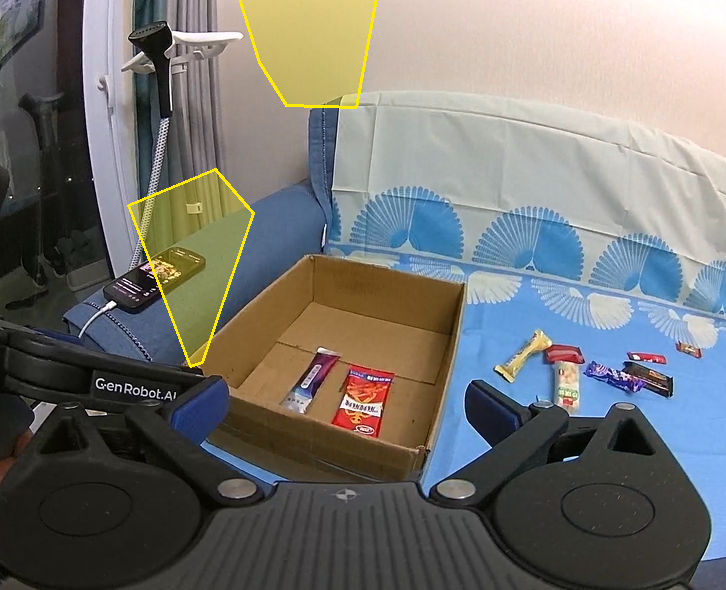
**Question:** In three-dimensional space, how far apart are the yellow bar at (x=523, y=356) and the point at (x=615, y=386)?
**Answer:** about 7.6in

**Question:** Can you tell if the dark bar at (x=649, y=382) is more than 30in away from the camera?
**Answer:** no

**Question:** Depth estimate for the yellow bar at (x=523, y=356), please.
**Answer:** about 22.7in

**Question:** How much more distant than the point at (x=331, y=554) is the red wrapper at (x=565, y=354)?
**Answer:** about 21.6in

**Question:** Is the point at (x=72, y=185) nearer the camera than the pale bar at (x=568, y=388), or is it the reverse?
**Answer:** the pale bar at (x=568, y=388)

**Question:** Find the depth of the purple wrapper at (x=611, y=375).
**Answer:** about 21.0in

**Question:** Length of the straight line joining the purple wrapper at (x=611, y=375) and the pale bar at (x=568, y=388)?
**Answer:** about 4.7in

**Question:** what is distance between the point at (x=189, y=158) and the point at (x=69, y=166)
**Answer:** about 22.9in

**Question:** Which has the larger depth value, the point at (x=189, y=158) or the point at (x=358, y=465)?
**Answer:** the point at (x=189, y=158)

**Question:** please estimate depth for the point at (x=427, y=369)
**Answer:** about 21.8in

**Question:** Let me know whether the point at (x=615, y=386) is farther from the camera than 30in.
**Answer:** no

